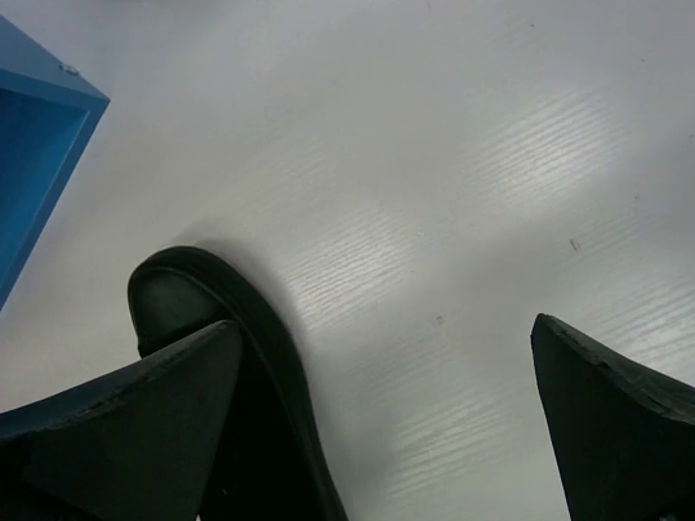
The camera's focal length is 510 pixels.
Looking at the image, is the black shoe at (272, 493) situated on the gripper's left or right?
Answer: Compared with the jaws, the black shoe at (272, 493) is off to the left.
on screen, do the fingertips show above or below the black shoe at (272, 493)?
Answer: The fingertips appear above the black shoe at (272, 493) in the frame.
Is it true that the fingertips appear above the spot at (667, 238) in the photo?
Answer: No.
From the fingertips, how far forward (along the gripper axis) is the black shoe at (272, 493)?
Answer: Only counting the approach direction, the black shoe at (272, 493) is forward of the fingertip plane by 0.012 meters.
